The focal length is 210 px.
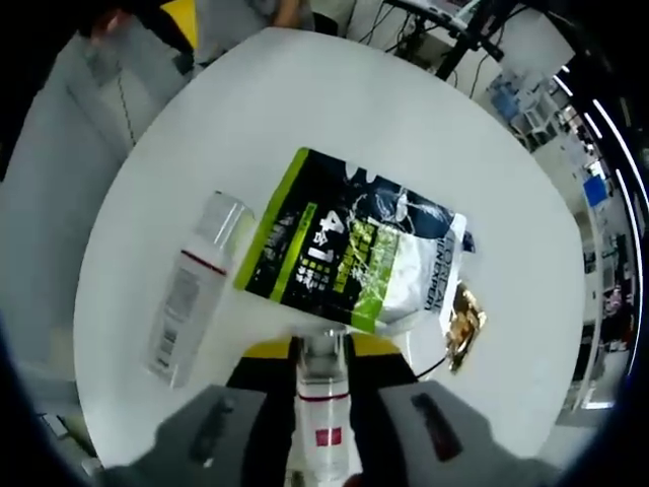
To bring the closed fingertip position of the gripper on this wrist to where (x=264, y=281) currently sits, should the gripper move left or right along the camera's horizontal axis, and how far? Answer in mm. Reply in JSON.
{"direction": "left", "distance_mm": 48}

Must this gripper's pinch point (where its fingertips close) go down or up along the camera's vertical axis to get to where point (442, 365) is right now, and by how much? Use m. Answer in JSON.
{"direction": "down", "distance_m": 0.047}

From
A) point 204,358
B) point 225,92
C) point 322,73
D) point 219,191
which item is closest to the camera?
point 204,358

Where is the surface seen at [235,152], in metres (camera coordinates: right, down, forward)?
(-0.069, -0.072, 0.149)

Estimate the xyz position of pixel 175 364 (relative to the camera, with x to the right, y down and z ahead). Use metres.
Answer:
(-0.080, 0.067, 0.081)

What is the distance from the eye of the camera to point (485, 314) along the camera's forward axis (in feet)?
0.504

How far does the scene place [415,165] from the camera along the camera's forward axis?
178mm

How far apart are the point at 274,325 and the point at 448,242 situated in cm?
15.0

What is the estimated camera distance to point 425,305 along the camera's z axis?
0.464 feet

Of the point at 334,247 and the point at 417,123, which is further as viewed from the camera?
the point at 417,123

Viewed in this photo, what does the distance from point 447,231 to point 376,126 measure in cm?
12.0

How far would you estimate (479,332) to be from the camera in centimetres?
14.7

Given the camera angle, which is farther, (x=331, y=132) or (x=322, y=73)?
(x=322, y=73)

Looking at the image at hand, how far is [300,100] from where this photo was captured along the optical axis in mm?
175

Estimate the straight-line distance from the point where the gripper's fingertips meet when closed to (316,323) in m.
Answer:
0.016

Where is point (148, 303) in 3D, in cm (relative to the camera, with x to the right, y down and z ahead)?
(-12.4, 4.4, 10.9)

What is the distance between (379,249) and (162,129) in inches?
9.04

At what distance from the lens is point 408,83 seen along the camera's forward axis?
0.738ft

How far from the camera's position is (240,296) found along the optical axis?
0.125 meters

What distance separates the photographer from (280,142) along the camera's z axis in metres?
0.158

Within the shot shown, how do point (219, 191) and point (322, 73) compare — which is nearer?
point (219, 191)

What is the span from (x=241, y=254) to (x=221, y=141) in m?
0.099

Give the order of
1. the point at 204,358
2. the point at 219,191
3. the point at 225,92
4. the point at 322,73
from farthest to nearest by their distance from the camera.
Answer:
the point at 322,73 → the point at 225,92 → the point at 219,191 → the point at 204,358

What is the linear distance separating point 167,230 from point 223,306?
70 millimetres

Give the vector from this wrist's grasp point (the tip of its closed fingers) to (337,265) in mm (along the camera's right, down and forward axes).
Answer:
(-2, -41, 10)

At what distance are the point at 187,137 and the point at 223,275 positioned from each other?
0.136 metres

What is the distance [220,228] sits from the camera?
109 mm
